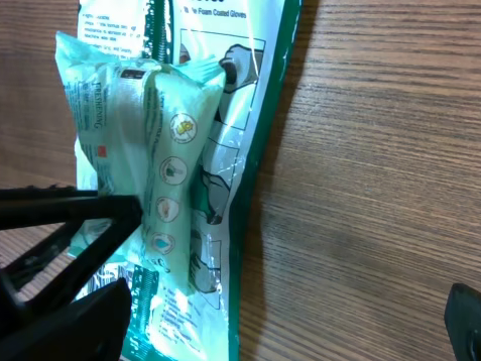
pointing at the packet located at 175,29: required horizontal and vertical move
Answer in a sentence.
That's 5.4 centimetres left and 7.1 centimetres up.
Estimate depth: the packet located at 175,29. Tell me briefly.
Around 15.6 centimetres.
